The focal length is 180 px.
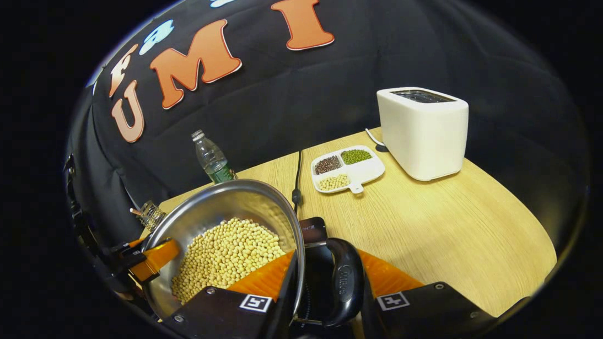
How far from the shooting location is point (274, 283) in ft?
0.273

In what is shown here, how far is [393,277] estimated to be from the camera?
0.075 meters

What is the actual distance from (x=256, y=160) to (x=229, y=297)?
0.692 m

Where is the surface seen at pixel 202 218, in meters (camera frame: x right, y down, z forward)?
(-0.152, 0.079, 0.237)

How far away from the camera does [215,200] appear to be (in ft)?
0.779

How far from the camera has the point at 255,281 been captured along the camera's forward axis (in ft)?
0.275

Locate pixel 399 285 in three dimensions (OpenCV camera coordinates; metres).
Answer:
(0.051, 0.068, 0.066)

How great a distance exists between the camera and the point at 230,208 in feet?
0.774

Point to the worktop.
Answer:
(436,237)

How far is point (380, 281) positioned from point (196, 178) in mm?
847

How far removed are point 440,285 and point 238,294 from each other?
10.0cm

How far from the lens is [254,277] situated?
89 millimetres

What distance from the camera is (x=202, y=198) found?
0.238 m

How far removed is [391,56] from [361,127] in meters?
0.356

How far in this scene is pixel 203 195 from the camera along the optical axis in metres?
0.239
